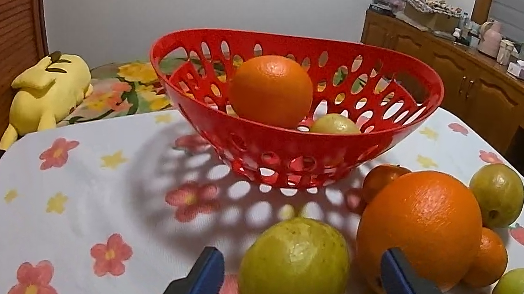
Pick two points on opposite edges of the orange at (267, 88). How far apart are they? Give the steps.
Actual span ≈ 8.0 cm
Edges: (232, 80), (312, 100)
Span in pixels = sqrt((312 - 232)^2 + (100 - 80)^2) = 82 px
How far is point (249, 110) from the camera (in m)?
0.26
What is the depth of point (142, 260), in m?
0.17
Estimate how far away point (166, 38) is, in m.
0.21
